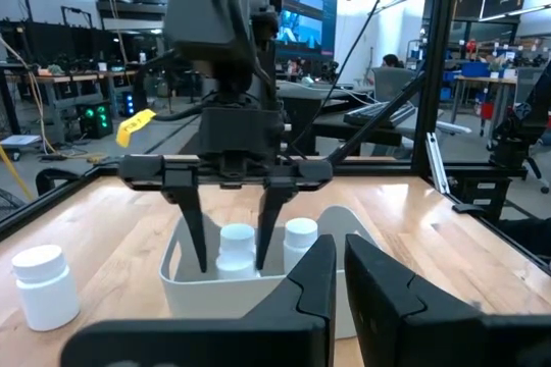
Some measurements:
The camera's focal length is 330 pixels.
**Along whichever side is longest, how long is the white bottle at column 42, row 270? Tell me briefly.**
Around 78 millimetres, longest side.

